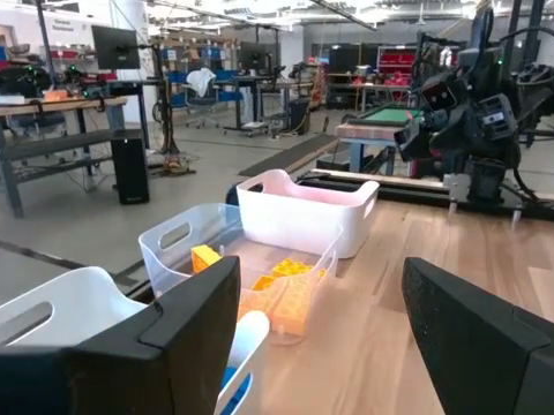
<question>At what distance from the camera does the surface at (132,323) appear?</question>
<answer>6.8 cm</answer>
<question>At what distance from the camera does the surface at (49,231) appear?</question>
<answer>273.9 cm</answer>
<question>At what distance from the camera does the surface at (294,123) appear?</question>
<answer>481.0 cm</answer>
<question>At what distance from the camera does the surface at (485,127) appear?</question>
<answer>55.3 cm</answer>
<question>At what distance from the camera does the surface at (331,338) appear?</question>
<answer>35.5 cm</answer>
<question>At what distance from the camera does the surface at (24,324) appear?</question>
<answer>33.0 cm</answer>
